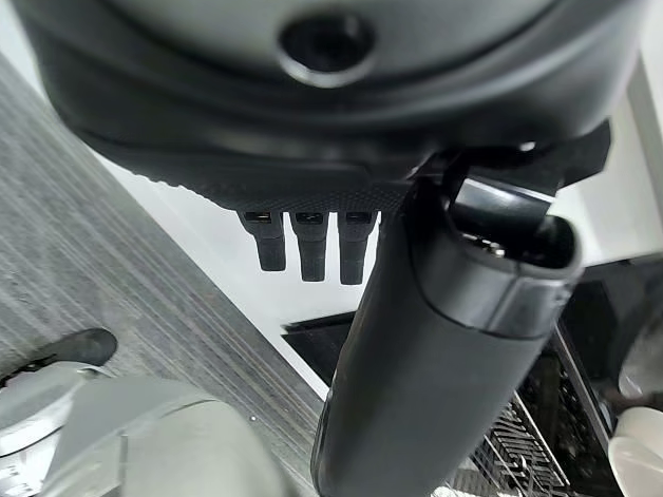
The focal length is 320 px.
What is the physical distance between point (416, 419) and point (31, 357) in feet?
2.206

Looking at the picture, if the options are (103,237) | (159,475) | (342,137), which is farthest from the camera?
(103,237)

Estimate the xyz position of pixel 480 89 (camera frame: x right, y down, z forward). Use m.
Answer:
(0.023, -0.024, 0.048)

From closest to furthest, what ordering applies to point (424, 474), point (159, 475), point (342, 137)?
point (342, 137) → point (424, 474) → point (159, 475)

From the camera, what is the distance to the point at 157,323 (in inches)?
25.15

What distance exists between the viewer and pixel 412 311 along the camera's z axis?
64mm

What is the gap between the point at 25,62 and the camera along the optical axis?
1.927ft

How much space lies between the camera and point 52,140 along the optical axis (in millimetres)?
591

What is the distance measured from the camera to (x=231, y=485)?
0.164m

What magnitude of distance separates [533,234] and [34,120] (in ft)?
2.596

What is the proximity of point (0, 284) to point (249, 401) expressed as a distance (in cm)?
49.5

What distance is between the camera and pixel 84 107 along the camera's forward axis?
55mm

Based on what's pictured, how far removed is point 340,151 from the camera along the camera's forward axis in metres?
0.060

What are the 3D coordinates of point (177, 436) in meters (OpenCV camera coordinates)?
(-0.092, 0.113, 0.190)

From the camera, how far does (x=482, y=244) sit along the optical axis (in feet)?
0.206

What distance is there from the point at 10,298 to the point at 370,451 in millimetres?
670

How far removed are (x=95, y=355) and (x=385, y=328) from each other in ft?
2.139

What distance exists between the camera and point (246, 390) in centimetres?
73.2

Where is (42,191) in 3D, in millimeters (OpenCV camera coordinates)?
(-494, -97, 568)

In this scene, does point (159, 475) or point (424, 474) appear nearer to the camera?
point (424, 474)

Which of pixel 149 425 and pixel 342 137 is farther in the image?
pixel 149 425

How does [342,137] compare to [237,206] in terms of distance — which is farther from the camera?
[237,206]

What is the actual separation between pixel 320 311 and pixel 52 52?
63.8 cm
